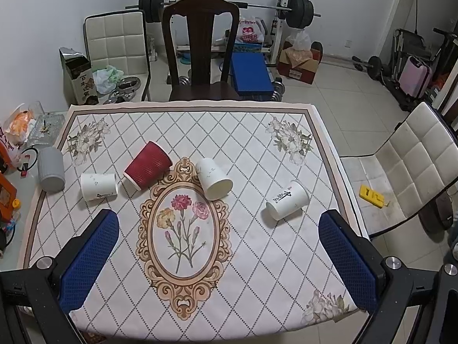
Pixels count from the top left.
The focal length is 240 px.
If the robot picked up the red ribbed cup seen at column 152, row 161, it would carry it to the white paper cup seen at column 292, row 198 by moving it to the right in the frame.
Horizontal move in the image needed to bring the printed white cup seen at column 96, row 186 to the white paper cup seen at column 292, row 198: right.
